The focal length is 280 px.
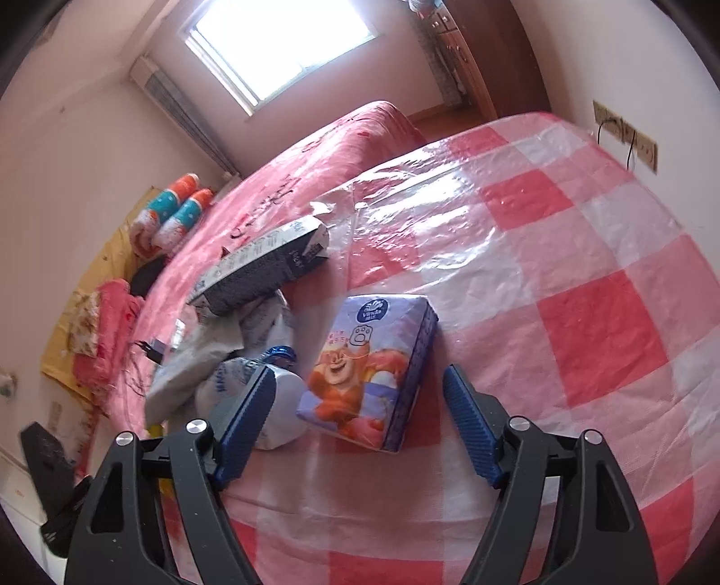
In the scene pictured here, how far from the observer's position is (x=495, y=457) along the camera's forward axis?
0.204ft

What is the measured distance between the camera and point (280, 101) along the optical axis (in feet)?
6.526

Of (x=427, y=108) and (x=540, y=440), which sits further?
(x=427, y=108)

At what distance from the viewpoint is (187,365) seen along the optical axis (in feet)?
0.597

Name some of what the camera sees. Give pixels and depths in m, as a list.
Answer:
- white plastic bottle [286, 410]: 0.138 m
- red-and-white checked tablecloth [599, 311]: 0.095 m
- dark carton [266, 266]: 0.207 m
- purple tissue pack [369, 374]: 0.117 m

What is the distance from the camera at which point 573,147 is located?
6.00 inches

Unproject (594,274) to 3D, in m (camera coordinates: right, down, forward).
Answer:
(0.118, -0.012, 0.104)

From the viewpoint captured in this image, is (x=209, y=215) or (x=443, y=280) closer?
(x=443, y=280)

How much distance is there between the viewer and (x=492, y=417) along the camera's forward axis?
0.250 feet

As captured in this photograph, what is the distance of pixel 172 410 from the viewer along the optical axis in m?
0.191

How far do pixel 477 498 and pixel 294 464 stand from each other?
0.335 feet

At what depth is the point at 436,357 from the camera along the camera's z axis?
0.436 ft

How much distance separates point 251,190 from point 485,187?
4.409 feet

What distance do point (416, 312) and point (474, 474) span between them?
78mm

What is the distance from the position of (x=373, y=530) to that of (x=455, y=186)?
0.238 m

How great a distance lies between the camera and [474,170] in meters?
0.206

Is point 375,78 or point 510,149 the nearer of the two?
point 510,149

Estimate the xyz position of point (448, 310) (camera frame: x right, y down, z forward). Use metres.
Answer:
(0.046, 0.006, 0.145)
